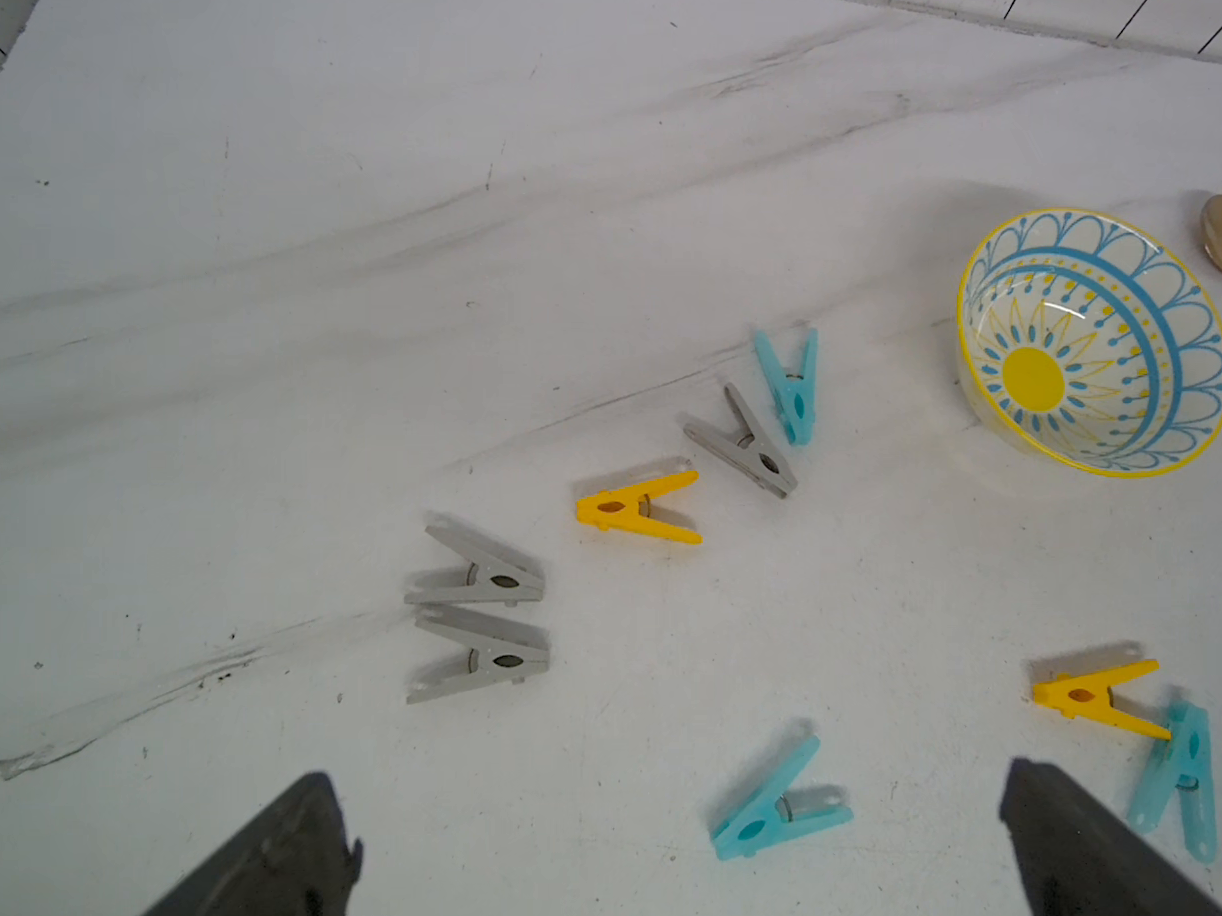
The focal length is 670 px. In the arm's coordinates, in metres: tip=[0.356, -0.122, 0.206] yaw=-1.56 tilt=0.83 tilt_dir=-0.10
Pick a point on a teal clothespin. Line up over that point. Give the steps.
Teal clothespin: at (757, 825)
Going straight down, the gripper lands at: (604, 717)
Gap right in the picture ≈ 0.060 m
Gap up in the picture ≈ -0.037 m
Picture right, in the arm's axes = (cos(yaw), sin(yaw)) = (cos(-1.56), sin(-1.56)) = (0.011, -1.000)
Picture up, in the arm's axes = (-sin(yaw), cos(yaw)) = (1.000, 0.011)
Move = gap right × picture right + gap up × picture up = 0.060 × (0.011, -1.000) + (-0.037) × (1.000, 0.011) = (-0.036, -0.060) m
Goal = tip + move = (0.356, -0.122) + (-0.036, -0.060) = (0.320, -0.182) m
Length of the move = √((-0.036)² + (-0.060)²) = 0.070 m
Lined up before the move (within 0.02 m)? 0.070 ≥ 0.02, so no
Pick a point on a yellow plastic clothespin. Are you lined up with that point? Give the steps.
Yellow plastic clothespin: at (617, 508)
Going straight down, the gripper lands at: (604, 717)
Gap right in the picture ≈ 0.004 m
Gap up in the picture ≈ 0.080 m
Picture right, in the arm's axes = (cos(yaw), sin(yaw)) = (cos(-1.56), sin(-1.56)) = (0.011, -1.000)
Picture up, in the arm's axes = (-sin(yaw), cos(yaw)) = (1.000, 0.011)
Move = gap right × picture right + gap up × picture up = 0.004 × (0.011, -1.000) + 0.080 × (1.000, 0.011) = (0.080, -0.003) m
Goal = tip + move = (0.356, -0.122) + (0.080, -0.003) = (0.436, -0.125) m
Length of the move = √(0.080² + (-0.003)²) = 0.080 m
Lined up (within 0.02 m)? 0.080 ≥ 0.02, so no
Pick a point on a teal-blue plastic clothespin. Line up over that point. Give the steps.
Teal-blue plastic clothespin: at (1183, 758)
Going straight down, the gripper lands at: (604, 717)
Gap right in the picture ≈ 0.241 m
Gap up in the picture ≈ -0.017 m
Picture right, in the arm's axes = (cos(yaw), sin(yaw)) = (cos(-1.56), sin(-1.56)) = (0.011, -1.000)
Picture up, in the arm's axes = (-sin(yaw), cos(yaw)) = (1.000, 0.011)
Move = gap right × picture right + gap up × picture up = 0.241 × (0.011, -1.000) + (-0.017) × (1.000, 0.011) = (-0.014, -0.241) m
Goal = tip + move = (0.356, -0.122) + (-0.014, -0.241) = (0.342, -0.363) m
Length of the move = √((-0.014)² + (-0.241)²) = 0.241 m
Lined up before the move (within 0.02 m)? 0.241 ≥ 0.02, so no
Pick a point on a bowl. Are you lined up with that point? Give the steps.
Bowl: at (1097, 367)
Going straight down, the gripper lands at: (604, 717)
Gap right in the picture ≈ 0.238 m
Gap up in the picture ≈ 0.147 m
Picture right, in the arm's axes = (cos(yaw), sin(yaw)) = (cos(-1.56), sin(-1.56)) = (0.011, -1.000)
Picture up, in the arm's axes = (-sin(yaw), cos(yaw)) = (1.000, 0.011)
Move = gap right × picture right + gap up × picture up = 0.238 × (0.011, -1.000) + 0.147 × (1.000, 0.011) = (0.150, -0.236) m
Goal = tip + move = (0.356, -0.122) + (0.150, -0.236) = (0.506, -0.358) m
Length of the move = √(0.150² + (-0.236)²) = 0.280 m
Lined up (within 0.02 m)? 0.280 ≥ 0.02, so no
